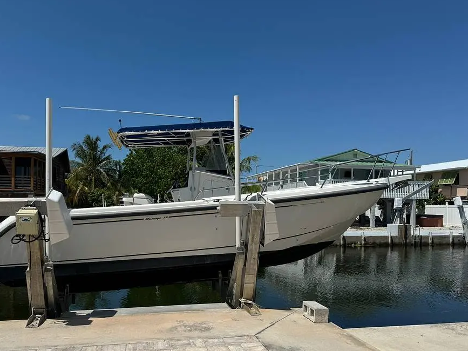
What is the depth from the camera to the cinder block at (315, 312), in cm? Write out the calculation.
Edge pixels: (302, 312), (328, 312)
Real span across the view ≈ 33.0 cm
Span in pixels = 328 - 302 = 26 px
Focal length ≈ 350 px
Depth = focal length · real span / span in pixels = 350 · 33.0 / 26 = 444.2 cm
